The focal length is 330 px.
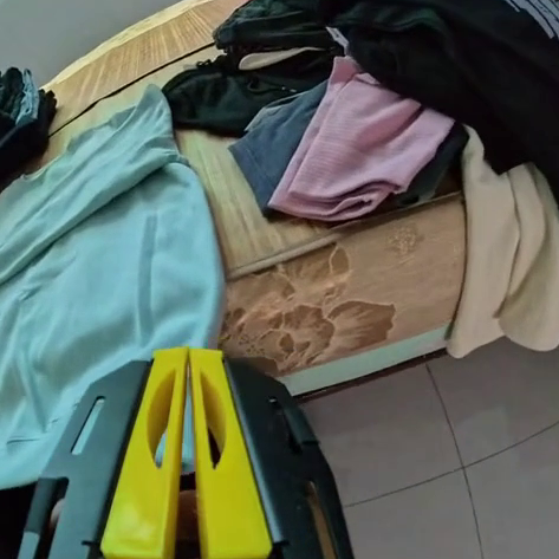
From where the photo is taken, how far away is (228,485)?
63 millimetres

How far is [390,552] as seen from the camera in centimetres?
48.6

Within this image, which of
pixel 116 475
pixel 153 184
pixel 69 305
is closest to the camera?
pixel 116 475

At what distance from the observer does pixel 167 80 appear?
23.25 inches

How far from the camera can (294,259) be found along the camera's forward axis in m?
0.284

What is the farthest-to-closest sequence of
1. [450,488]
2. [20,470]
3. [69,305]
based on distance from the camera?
[450,488] > [69,305] > [20,470]

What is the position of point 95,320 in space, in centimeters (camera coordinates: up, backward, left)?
(-3.4, -28.3, 17.7)

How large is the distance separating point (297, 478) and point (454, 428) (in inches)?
27.35

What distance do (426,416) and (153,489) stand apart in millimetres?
704

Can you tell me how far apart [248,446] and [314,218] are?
0.777ft

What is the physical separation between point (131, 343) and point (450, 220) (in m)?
0.301

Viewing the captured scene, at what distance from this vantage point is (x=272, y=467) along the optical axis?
6.9 cm

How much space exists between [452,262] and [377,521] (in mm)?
528

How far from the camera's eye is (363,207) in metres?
0.252

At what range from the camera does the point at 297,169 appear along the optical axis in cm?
30.8

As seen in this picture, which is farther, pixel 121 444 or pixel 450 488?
pixel 450 488

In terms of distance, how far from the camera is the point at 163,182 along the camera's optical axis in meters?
0.377

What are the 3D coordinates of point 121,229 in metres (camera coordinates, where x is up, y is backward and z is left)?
(0.064, -0.351, 0.175)

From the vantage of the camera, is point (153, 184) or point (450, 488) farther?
point (450, 488)

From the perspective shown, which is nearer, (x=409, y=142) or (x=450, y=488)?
(x=409, y=142)

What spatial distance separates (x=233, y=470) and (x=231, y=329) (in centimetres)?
22.9

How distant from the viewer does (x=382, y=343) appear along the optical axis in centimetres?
34.1

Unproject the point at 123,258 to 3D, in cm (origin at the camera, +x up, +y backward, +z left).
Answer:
(2.8, -32.1, 15.9)
